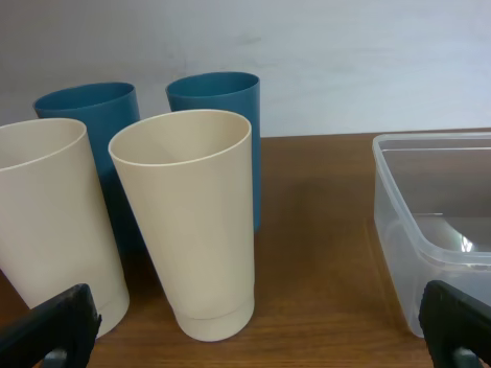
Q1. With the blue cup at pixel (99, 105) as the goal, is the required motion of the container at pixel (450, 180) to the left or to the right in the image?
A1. left

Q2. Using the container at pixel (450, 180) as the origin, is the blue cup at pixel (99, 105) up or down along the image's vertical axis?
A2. up

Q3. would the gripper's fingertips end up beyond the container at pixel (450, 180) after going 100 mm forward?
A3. nope

